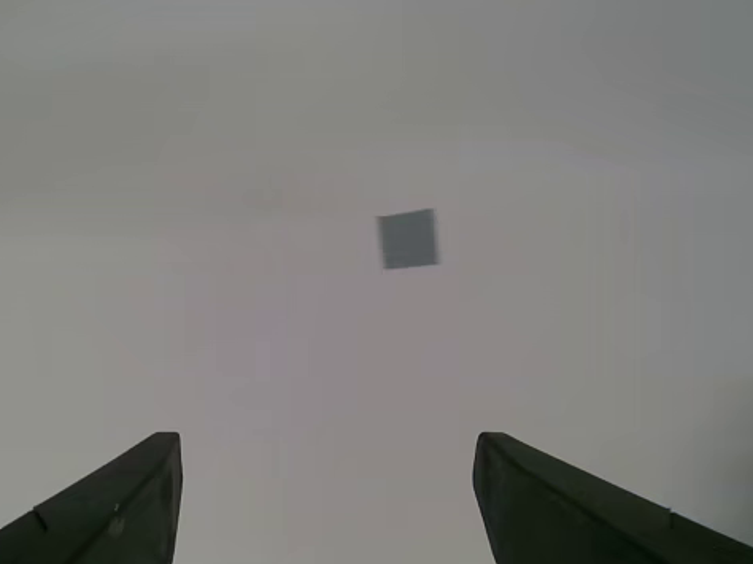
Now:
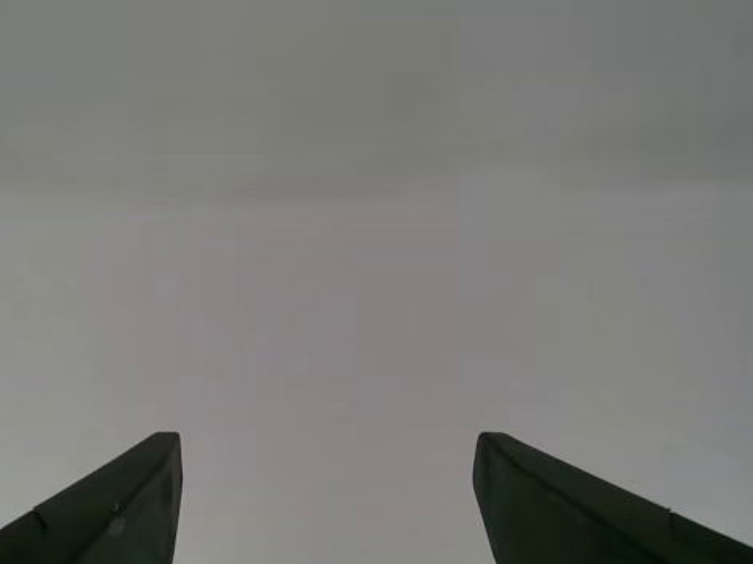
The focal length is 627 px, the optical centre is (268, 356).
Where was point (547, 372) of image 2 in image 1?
[322, 526]
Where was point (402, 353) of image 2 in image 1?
[217, 520]
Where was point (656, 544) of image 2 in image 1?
on the gripper
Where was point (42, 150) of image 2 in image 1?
out of view
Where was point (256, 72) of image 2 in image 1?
[103, 330]
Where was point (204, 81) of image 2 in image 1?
[68, 337]
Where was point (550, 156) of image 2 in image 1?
[303, 375]
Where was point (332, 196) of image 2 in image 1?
[159, 410]
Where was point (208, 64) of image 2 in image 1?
[71, 326]
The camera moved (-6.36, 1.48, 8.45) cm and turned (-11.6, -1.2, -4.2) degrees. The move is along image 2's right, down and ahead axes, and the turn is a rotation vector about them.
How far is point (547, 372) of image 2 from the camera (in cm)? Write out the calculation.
Match in image 1: (322, 526)
Lens distortion: small
With the camera's turn undone = (322, 526) rotated by (11.6, 1.2, 4.2) degrees = (326, 399)
Disparity in x = 326 - 547 = -221 px
Pixels from centre = 326 - 268 = 58 px
Depth = (focal length * move right - pixels from centre * move ahead) / disparity = (627 * (-6.36) - 58 * 8.45) / (-221) = (-3987.72 - 490.1) / (-221) = -4477.82 / (-221) = 20.3 cm
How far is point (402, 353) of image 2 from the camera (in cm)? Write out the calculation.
Match in image 1: (217, 520)
Lens distortion: small
With the camera's turn undone = (217, 520) rotated by (11.6, 1.2, 4.2) degrees = (225, 386)
Disparity in x = 225 - 402 = -177 px
Pixels from centre = 225 - 268 = -43 px
Depth = (focal length * move right - pixels from centre * move ahead) / disparity = (627 * (-6.36) - (-43) * 8.45) / (-177) = (-3987.72 - (-363.35)) / (-177) = -3624.37 / (-177) = 20.5 cm
